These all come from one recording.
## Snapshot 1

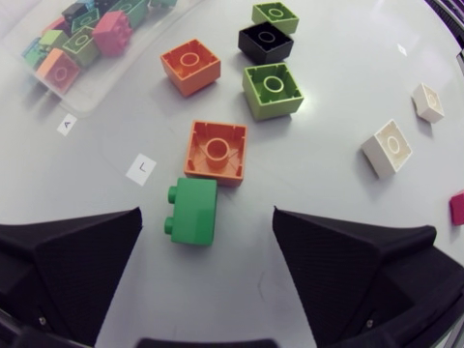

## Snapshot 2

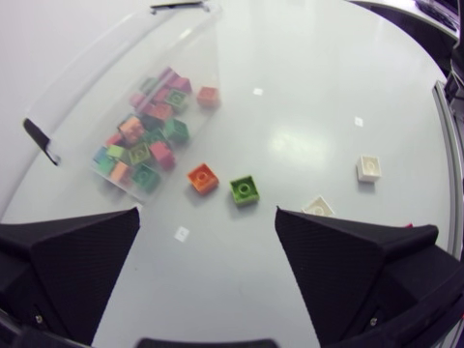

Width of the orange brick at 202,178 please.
approximately 3.5cm

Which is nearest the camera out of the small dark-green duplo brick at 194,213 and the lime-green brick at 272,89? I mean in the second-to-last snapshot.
the small dark-green duplo brick

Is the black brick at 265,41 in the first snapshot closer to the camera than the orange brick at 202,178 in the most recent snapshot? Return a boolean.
true

